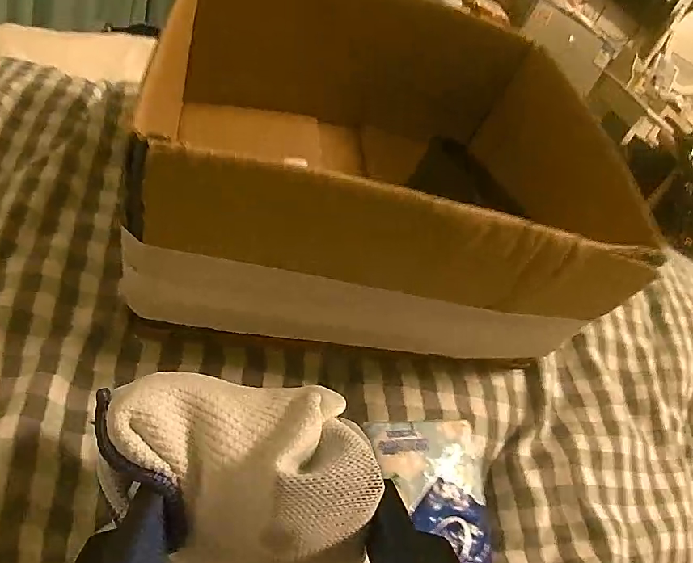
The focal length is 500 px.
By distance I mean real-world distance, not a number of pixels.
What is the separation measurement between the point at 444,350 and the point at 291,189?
119 mm

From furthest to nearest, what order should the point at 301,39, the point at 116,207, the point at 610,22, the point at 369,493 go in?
the point at 610,22
the point at 301,39
the point at 116,207
the point at 369,493

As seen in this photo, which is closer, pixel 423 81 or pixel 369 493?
pixel 369 493

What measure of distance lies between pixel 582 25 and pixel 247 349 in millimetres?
1972

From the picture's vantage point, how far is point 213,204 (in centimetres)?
14.1

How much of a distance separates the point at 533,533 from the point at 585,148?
202 millimetres

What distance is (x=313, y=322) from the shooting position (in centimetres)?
19.8

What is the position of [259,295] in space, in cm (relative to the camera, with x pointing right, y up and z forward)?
(-3.1, -0.5, 18.0)

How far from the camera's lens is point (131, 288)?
174 millimetres

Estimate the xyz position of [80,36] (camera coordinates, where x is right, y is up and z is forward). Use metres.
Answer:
(-0.285, 0.298, 0.466)

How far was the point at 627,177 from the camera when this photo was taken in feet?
0.721

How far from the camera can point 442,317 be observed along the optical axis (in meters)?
0.202

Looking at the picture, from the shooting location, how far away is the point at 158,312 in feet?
0.605

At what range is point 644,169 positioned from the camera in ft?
4.714

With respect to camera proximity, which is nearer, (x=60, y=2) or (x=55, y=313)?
(x=55, y=313)

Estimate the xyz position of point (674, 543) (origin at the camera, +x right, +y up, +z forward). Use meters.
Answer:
(0.206, -0.141, 0.221)

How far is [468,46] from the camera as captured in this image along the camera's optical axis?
0.972ft

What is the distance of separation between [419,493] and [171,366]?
11.7 centimetres

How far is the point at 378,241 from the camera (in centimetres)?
16.0

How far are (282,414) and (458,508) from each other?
0.374 feet

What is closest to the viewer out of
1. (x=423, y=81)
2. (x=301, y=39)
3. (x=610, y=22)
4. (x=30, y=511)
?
(x=30, y=511)

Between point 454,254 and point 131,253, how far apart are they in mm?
109

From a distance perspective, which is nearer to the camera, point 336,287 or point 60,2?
point 336,287
